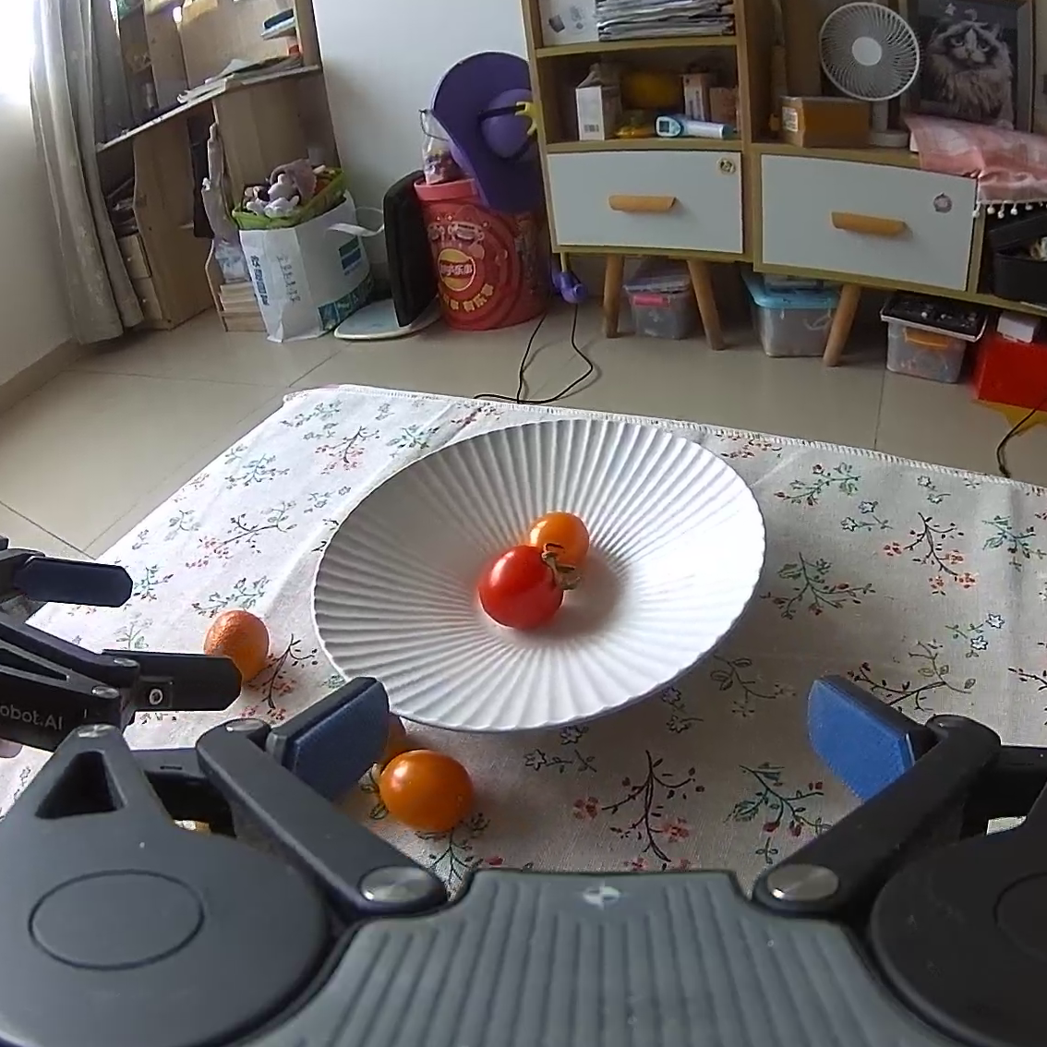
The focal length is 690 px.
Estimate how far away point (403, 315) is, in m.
1.42
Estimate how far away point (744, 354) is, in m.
1.25
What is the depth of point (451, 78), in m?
1.11
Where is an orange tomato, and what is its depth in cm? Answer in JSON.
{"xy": [427, 790], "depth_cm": 23.4}
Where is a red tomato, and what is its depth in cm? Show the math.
Pixel: (519, 590)
Endpoints: (497, 556), (541, 624)
Size in the image = sqrt((541 - 497)**2 + (624 - 556)**2) = 81 px
Actual size ~ 3.7 cm
Distance = focal length * actual size / size in the image = 690 * 3.7 / 81 = 31.5 cm
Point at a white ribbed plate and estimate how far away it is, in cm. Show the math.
Pixel: (673, 523)
Endpoints: (314, 610), (764, 540)
Size in the image = sqrt((764 - 314)**2 + (610 - 540)**2) = 455 px
Actual size ~ 20.1 cm
Distance = focal length * actual size / size in the image = 690 * 20.1 / 455 = 30.5 cm
